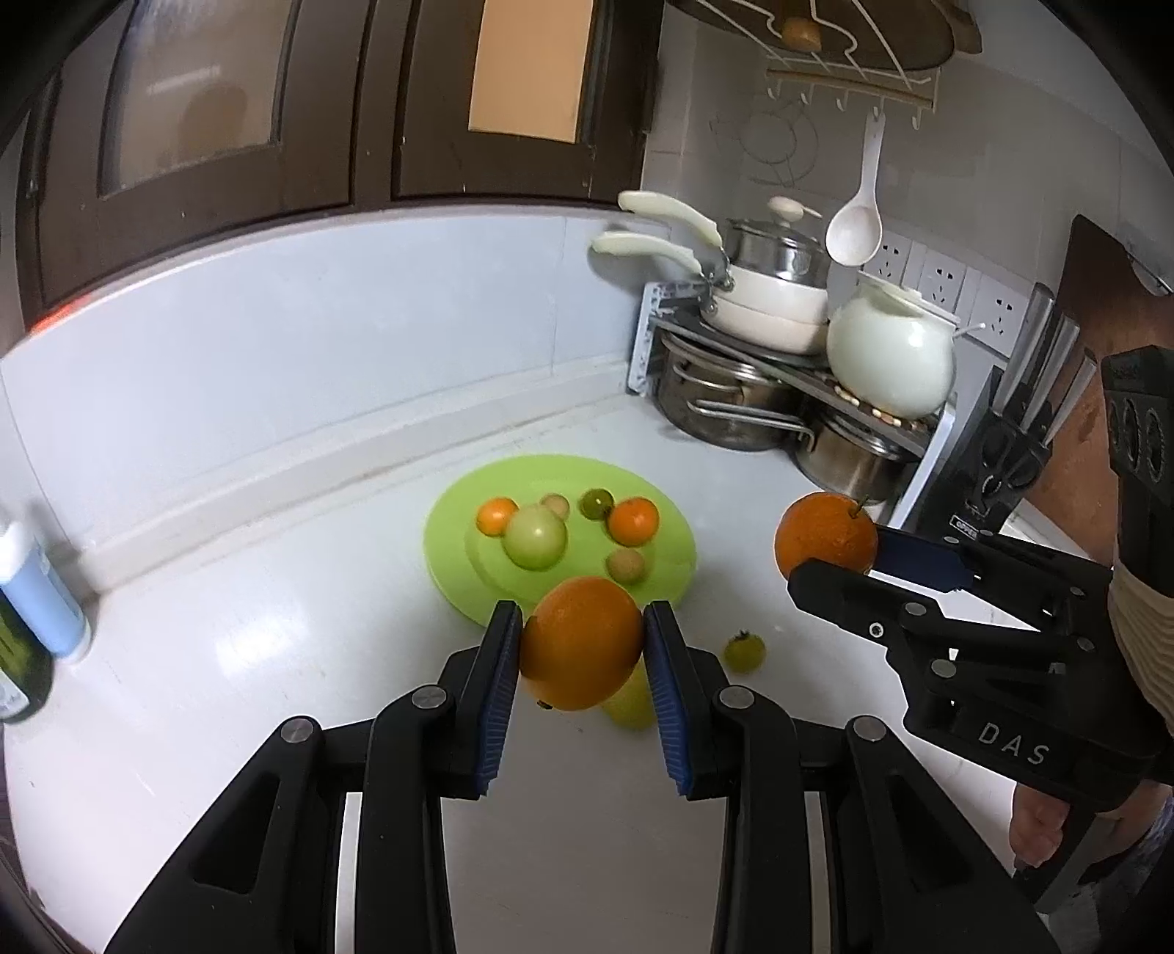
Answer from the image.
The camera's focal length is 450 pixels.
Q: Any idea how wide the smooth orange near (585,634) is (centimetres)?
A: 2.8 cm
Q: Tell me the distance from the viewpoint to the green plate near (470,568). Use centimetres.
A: 33.2 cm
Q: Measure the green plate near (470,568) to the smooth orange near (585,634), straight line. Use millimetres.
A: 246 mm
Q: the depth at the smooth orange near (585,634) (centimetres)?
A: 10.2 cm
